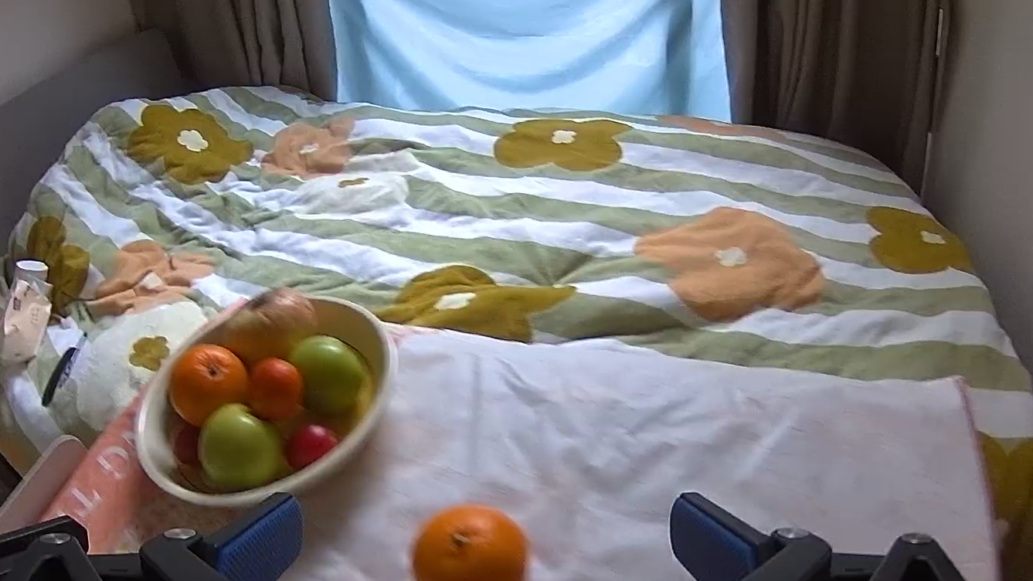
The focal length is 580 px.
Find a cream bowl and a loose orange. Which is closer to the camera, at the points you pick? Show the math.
Cream bowl: at (382, 381), depth ≈ 37.7 cm
Loose orange: at (471, 560), depth ≈ 25.9 cm
Depths: 25.9 < 37.7
Closer to the camera: loose orange
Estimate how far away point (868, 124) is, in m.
1.09
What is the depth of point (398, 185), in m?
1.02
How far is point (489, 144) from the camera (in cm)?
111.2
